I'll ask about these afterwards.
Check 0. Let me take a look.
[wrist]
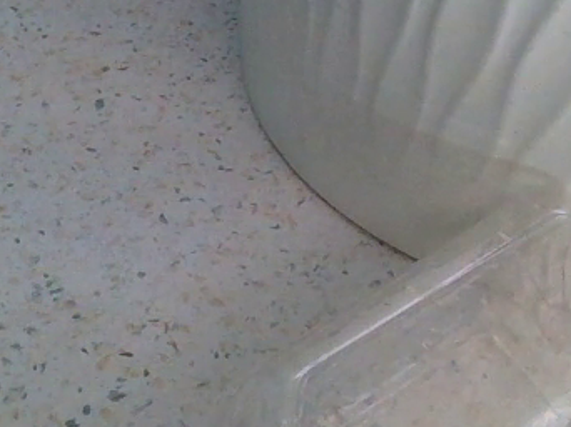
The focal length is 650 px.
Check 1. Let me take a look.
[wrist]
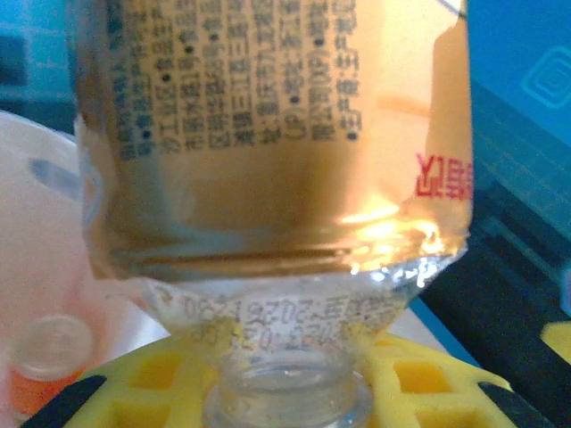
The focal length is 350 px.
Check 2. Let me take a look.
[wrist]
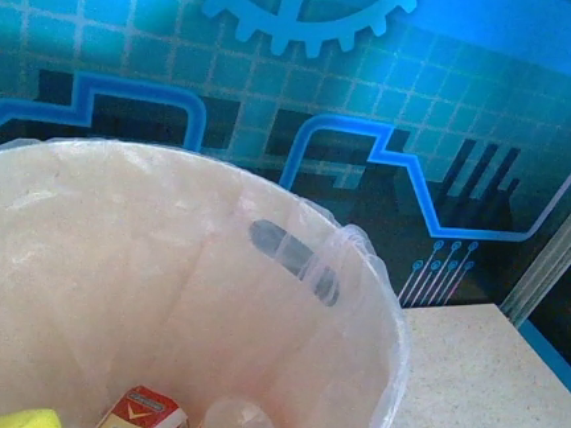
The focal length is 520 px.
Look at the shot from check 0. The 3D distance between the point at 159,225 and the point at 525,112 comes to 0.113 meters.
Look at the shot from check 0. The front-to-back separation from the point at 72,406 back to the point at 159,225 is 0.037 meters.
